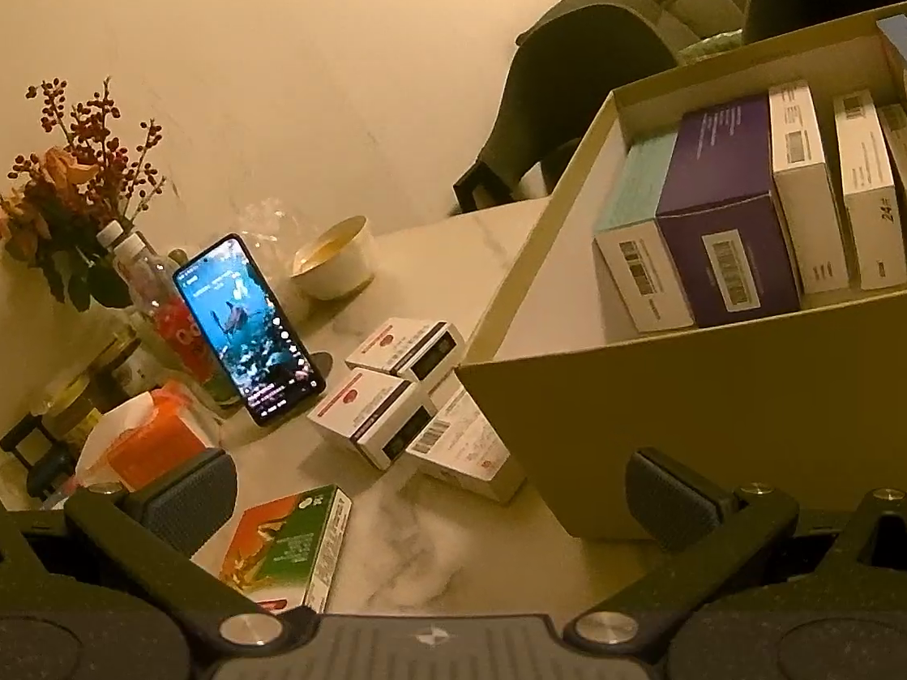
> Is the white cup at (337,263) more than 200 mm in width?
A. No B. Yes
A. No
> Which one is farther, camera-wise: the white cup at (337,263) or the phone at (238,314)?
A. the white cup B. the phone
A. the white cup
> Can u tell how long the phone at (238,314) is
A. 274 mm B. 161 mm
B. 161 mm
